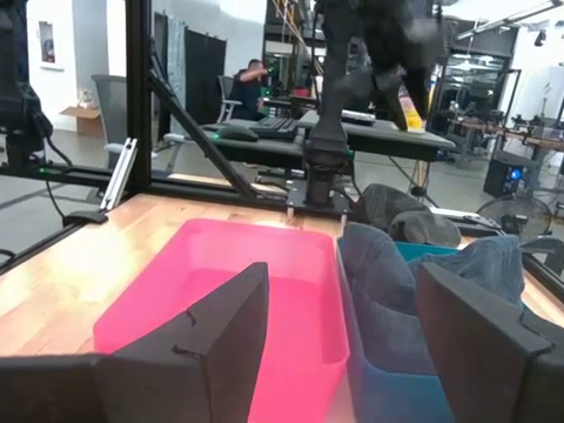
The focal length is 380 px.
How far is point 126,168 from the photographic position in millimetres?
740

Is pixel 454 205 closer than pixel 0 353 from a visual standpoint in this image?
No

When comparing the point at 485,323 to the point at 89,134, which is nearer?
the point at 485,323

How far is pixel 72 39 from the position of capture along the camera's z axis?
3913mm

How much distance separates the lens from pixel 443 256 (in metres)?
0.379

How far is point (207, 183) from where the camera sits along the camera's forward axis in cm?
85.0

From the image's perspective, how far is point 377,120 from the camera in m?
1.268

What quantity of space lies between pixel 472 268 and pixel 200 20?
499.8cm

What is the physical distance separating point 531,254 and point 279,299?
0.480 meters

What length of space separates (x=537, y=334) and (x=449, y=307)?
0.86 inches

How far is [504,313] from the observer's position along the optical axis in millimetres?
71

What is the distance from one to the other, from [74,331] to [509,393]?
0.403 m

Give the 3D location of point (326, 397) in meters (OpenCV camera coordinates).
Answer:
(0.033, 0.136, 0.275)

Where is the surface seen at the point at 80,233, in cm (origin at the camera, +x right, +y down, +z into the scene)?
(-29.9, 3.2, 58.9)

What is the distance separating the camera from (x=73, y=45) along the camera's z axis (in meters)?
3.915

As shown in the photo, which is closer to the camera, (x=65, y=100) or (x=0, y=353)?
(x=0, y=353)

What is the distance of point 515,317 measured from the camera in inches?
2.71

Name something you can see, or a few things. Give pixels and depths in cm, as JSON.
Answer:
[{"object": "bins", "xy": [302, 311], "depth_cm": 44.6}]
